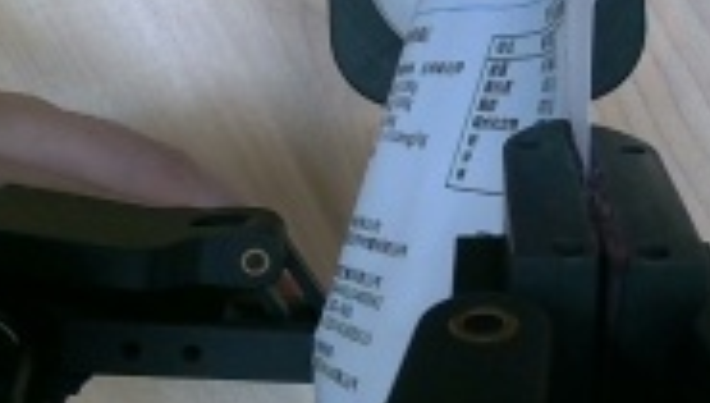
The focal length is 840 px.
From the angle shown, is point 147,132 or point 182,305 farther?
point 147,132

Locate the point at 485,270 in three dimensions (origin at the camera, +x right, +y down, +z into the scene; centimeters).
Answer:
(1.4, 0.7, 8.7)

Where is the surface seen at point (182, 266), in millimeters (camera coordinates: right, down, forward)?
(-28, 11, 147)

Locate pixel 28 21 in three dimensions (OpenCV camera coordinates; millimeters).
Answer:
(-106, -60, 297)

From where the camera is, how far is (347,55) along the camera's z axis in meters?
0.195

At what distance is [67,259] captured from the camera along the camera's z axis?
14.4 cm

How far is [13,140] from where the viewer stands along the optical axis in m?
0.192

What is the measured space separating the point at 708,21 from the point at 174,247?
0.192 m

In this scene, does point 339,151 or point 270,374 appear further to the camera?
point 339,151

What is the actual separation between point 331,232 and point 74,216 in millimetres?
138

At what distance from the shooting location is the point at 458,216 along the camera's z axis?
0.138 meters

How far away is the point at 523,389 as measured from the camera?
0.063 m

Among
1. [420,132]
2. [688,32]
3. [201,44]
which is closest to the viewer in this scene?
[420,132]

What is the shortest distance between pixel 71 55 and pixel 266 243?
6.91 inches

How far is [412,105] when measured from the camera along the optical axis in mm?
149

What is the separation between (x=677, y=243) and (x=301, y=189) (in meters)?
0.213

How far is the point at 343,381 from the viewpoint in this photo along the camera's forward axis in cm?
15.0

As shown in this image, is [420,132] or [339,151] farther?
[339,151]

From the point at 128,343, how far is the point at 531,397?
10.5 centimetres

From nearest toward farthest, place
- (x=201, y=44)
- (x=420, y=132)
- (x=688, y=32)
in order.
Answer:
(x=420, y=132), (x=688, y=32), (x=201, y=44)

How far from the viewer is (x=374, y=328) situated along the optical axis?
0.146 meters

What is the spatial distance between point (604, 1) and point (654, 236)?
120 mm

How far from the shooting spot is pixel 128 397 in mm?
303
